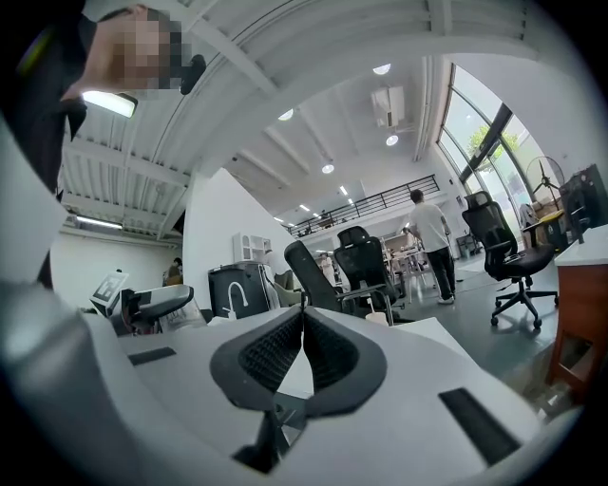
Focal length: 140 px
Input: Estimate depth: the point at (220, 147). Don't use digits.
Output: One hundred thirty-nine centimetres.
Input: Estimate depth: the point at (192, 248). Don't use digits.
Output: One hundred thirty-six centimetres.
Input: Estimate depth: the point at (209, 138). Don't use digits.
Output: One hundred thirty-five centimetres.
